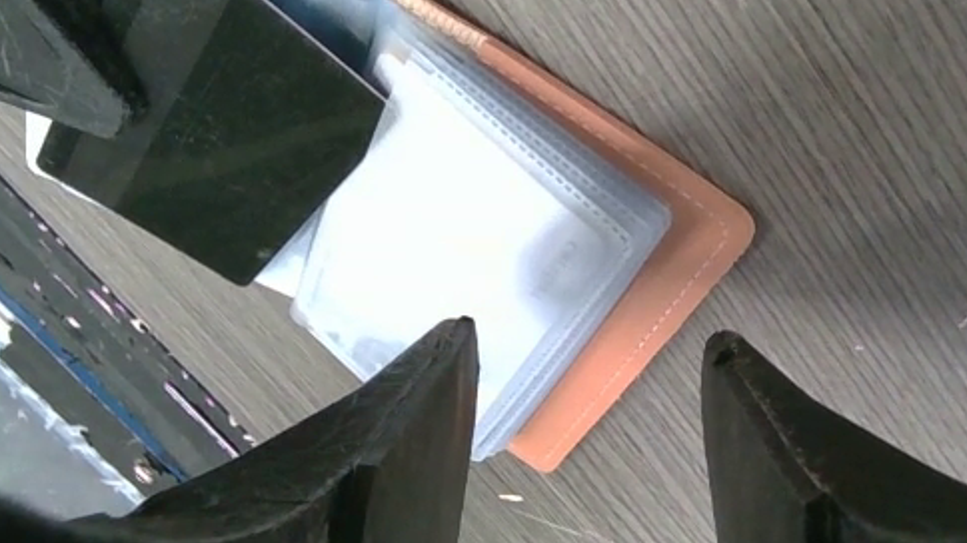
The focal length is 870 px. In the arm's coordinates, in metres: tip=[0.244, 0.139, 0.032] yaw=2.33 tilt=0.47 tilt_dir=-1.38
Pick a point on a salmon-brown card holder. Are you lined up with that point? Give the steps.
Salmon-brown card holder: pixel (710, 232)
Where the gripper would land: (610, 304)
Offset right in the image: about 0.014 m
Offset up in the image: about 0.014 m
Image right, in the arm's axes = (cos(yaw), sin(yaw)) = (cos(2.33), sin(2.33)) = (-0.688, 0.725)
Image up, in the arm's axes = (-sin(yaw), cos(yaw)) = (-0.725, -0.688)
Move = offset right * image right + offset up * image up = 0.014 * (-0.688, 0.725) + 0.014 * (-0.725, -0.688) = (-0.020, 0.001) m
New position = tip + move = (0.244, 0.139) + (-0.020, 0.001) = (0.224, 0.140) m
Length of the move = sqrt((-0.020)^2 + 0.001^2) = 0.02002 m
Lined up (within 0.02 m)? 0.02002 >= 0.02, so no
